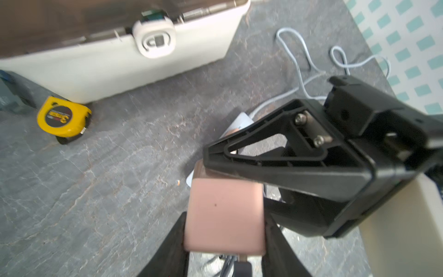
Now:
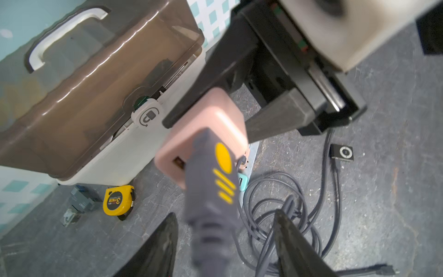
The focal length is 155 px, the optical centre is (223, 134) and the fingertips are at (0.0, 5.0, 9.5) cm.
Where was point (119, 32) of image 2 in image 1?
out of view
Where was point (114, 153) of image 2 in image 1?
[83, 60]
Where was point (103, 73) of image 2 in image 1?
out of view
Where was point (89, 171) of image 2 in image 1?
[35, 63]
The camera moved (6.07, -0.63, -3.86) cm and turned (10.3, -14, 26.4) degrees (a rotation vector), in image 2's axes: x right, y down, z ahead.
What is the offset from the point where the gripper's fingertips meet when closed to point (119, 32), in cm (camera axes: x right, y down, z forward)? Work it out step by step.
In image 1: out of view, so can't triangulate
Depth by eye ≈ 20.6 cm
Right of the camera ≈ -13.9 cm
Down from the camera ≈ -12.7 cm
From the fingertips = (right, down, depth) - fingertips = (-13.9, -12.7, 20.6) - (0.0, 5.0, 9.5) = (-13.9, -17.7, 11.1) cm
Between the fingers? no
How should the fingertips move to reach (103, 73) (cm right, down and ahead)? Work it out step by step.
In image 1: out of view, so can't triangulate
Depth by eye ≈ 20.3 cm
Right of the camera ≈ -15.9 cm
Down from the camera ≈ -7.4 cm
From the fingertips = (right, down, depth) - fingertips = (-15.9, -7.4, 20.3) - (0.0, 5.0, 9.5) = (-15.9, -12.4, 10.8) cm
Between the fingers? no
